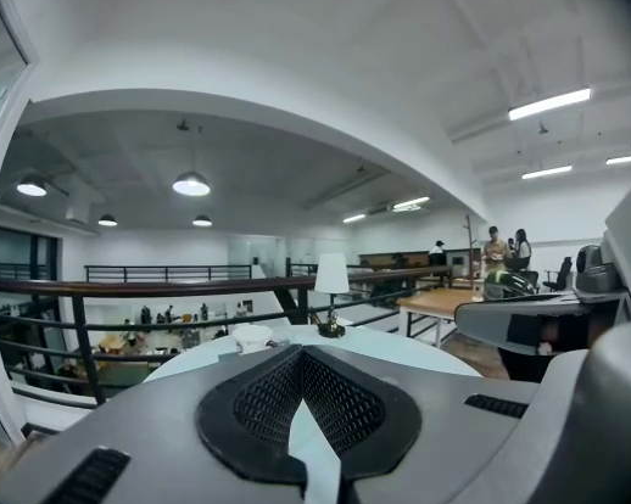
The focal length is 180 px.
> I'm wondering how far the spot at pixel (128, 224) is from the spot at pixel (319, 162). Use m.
Roughly 5.56 meters.
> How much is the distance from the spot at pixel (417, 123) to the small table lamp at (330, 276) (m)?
Roughly 2.85 meters.
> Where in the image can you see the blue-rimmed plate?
I can't see the blue-rimmed plate here.
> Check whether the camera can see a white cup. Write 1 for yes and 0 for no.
1
